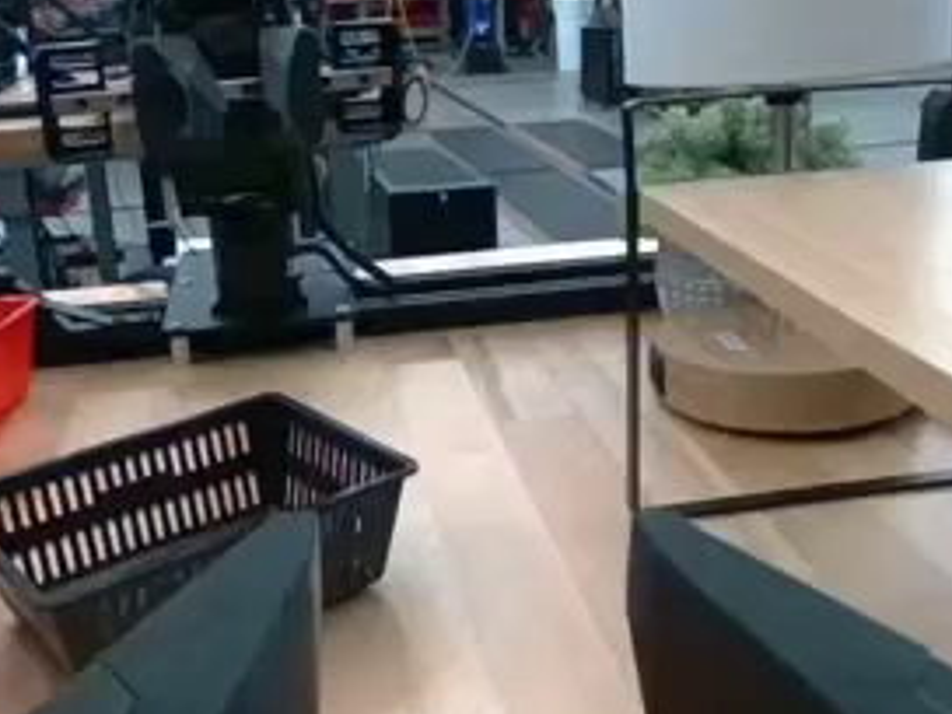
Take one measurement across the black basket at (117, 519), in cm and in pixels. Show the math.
True span: about 16.1 cm
Opposite edges: (0, 593), (414, 463)
Span in the image = sqrt((414 - 0)^2 + (593 - 463)^2) = 434 px
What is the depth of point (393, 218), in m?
2.371
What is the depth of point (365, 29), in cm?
60.8
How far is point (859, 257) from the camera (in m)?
0.348
